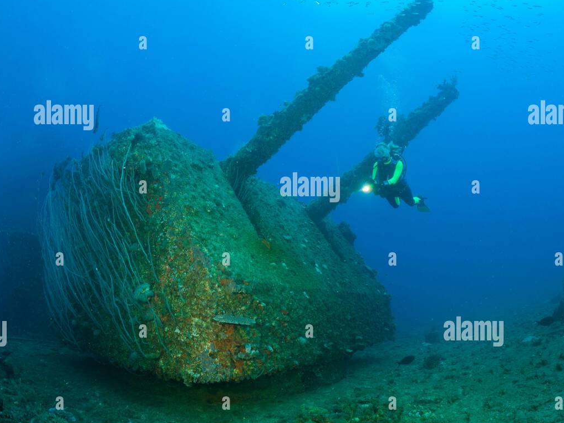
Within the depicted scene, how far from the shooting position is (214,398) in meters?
4.87

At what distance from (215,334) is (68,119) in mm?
6023

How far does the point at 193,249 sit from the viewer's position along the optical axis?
5.21 m

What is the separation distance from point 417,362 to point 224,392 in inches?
174

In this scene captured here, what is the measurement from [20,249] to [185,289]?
969 centimetres

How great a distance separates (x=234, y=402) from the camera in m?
4.87

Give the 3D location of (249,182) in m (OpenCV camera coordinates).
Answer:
(-0.77, -0.71, 8.60)

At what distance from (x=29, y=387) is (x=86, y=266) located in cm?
182

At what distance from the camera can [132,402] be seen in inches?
191

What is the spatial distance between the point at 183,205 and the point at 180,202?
0.22ft

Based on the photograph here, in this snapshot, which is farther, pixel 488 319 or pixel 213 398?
pixel 488 319

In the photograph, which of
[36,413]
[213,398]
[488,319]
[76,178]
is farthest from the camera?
[488,319]

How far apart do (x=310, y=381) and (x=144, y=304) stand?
2853 millimetres

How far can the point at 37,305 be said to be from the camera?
10029 millimetres

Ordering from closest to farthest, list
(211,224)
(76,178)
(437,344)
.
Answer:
(211,224) → (76,178) → (437,344)

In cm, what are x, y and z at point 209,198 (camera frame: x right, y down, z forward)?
(-125, -22, 630)

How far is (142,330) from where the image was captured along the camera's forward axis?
16.5ft

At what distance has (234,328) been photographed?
4.80 m

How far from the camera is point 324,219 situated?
10963 millimetres

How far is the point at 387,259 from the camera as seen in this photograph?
7182cm

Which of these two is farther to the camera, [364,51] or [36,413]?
[364,51]

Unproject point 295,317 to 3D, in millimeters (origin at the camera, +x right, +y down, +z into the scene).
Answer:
(223, 1688, 5589)

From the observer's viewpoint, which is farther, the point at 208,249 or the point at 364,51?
the point at 364,51
